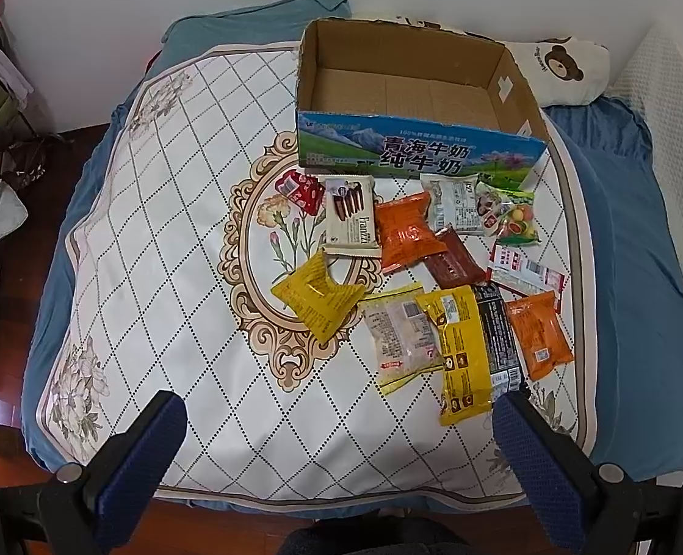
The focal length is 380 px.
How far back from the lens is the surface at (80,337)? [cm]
42.0 cm or so.
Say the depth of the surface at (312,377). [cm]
About 41.5 cm from the camera.
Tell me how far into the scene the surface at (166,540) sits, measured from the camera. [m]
It's 0.939 m away.
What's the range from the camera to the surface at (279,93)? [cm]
Roughly 53.5 cm from the viewpoint.
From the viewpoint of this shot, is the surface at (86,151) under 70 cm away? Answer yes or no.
no
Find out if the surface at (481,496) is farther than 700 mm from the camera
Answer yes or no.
no
